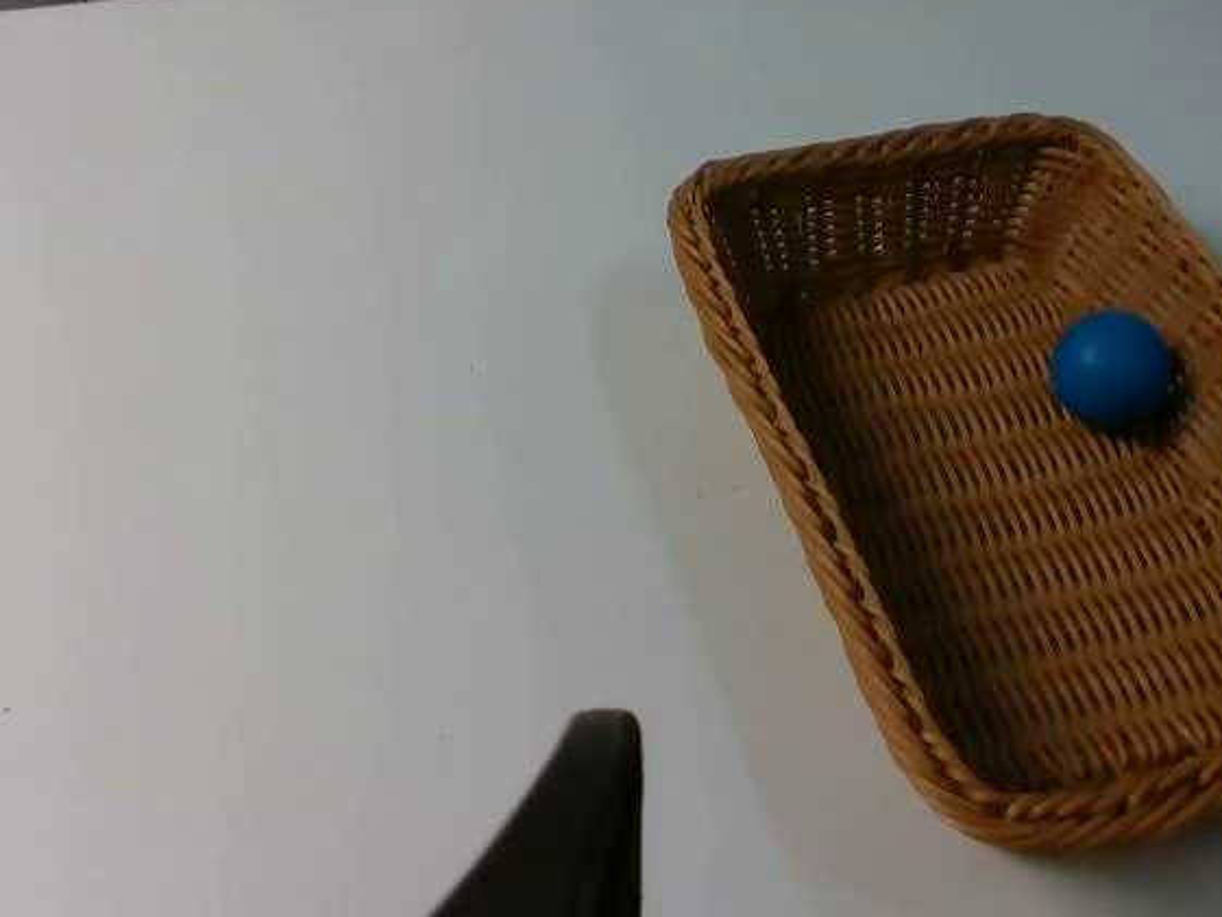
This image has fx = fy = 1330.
Q: To get rid of the rectangular woven brown wicker basket at [1116, 639] with a single half-width crop, which side should I cut away, left or right?
A: Right.
Q: Would the small blue ball at [1111, 362] appear on the left or right if this photo were shown mirrored?
A: Left.
Q: A vertical line starts at the photo's centre and slides sideways. To cross the small blue ball at [1111, 362] before reaching a side edge, which way should it slide, right or left?
A: Right.
